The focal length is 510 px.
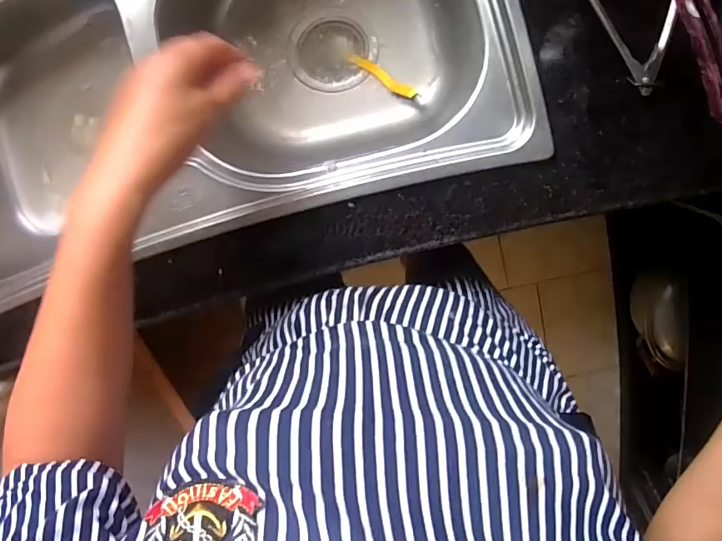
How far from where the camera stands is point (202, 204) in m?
0.47

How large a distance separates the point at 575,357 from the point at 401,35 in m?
1.05

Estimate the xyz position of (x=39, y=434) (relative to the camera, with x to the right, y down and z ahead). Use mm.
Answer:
(-208, 98, 270)

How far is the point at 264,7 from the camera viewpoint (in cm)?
55.6

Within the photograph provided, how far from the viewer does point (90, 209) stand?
0.28 m

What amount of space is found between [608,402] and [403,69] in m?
1.16

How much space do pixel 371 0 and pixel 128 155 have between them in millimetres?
402

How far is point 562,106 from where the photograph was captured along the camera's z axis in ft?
1.38

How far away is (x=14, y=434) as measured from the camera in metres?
0.27

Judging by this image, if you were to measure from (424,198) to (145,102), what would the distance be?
26.1 centimetres

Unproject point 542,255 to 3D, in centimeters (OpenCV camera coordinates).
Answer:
(46.1, -4.8, 124.7)

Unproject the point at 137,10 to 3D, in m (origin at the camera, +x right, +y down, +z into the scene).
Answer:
(-0.211, -0.262, 0.418)

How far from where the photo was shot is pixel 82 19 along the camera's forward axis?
557 millimetres

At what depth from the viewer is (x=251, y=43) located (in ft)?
1.83

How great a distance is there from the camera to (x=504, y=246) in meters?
1.26

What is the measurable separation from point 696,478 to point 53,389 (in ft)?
1.51

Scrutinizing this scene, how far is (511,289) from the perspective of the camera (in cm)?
126.4
